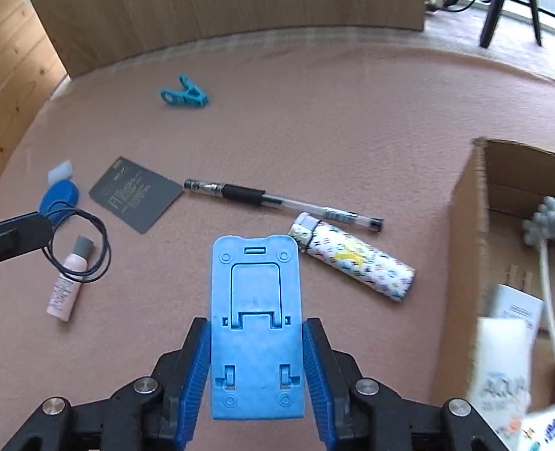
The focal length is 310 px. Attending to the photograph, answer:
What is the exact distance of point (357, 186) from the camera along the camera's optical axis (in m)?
0.215

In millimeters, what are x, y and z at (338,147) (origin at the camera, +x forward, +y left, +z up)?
(233, -47, 60)

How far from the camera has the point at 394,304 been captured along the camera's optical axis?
174mm

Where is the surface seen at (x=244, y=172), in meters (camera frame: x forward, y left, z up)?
(0.238, 0.025, 0.041)

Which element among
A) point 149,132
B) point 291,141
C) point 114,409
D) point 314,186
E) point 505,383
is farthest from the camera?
point 149,132

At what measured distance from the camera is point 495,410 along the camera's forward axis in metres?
0.096

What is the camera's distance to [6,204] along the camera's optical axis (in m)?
0.301

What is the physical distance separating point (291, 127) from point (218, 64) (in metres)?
0.148

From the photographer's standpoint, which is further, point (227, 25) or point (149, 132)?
point (227, 25)

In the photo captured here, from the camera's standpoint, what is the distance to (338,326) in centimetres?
17.5

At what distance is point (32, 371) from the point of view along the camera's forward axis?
0.625ft

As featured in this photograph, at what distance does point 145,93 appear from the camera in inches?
12.82

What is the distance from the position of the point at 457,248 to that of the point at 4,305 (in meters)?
0.405

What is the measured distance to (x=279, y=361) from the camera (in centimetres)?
11.2

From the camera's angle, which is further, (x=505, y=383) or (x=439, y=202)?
(x=439, y=202)

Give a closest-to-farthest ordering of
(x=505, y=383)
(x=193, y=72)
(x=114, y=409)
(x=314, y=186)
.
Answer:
(x=114, y=409) → (x=505, y=383) → (x=314, y=186) → (x=193, y=72)

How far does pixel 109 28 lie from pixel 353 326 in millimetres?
488

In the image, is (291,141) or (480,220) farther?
(291,141)

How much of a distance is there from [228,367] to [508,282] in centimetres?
17.5

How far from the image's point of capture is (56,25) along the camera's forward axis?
0.330 meters

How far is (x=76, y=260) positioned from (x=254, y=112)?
0.653 feet

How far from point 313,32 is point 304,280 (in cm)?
30.2

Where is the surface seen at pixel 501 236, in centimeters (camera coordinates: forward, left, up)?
(17.2, -15.2, -0.4)
